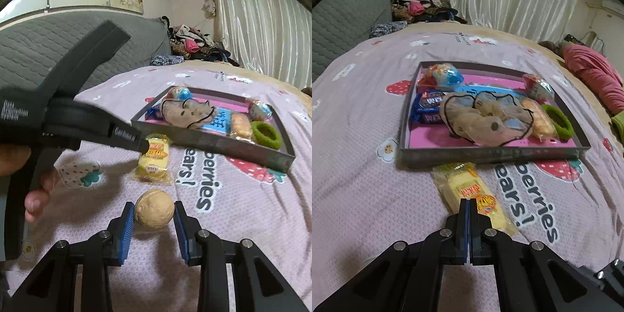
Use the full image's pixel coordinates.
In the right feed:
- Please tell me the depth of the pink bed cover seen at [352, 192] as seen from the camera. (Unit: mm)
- 123 mm.
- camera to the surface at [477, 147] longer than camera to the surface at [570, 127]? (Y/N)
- N.
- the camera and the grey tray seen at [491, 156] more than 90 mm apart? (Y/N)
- Y.
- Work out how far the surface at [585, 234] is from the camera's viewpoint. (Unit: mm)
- 131 mm.
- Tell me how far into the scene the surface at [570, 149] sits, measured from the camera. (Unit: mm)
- 189 mm.
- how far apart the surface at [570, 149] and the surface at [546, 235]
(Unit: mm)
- 134 mm.
